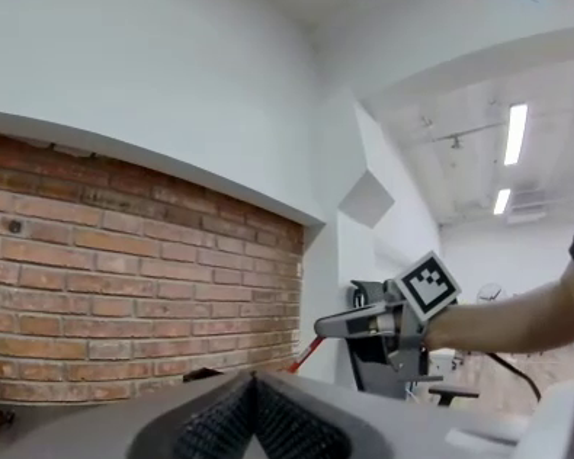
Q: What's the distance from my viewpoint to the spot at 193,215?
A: 67.6 centimetres
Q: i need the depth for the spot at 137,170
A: 56.0 centimetres
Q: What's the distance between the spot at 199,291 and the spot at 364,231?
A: 88.2 centimetres
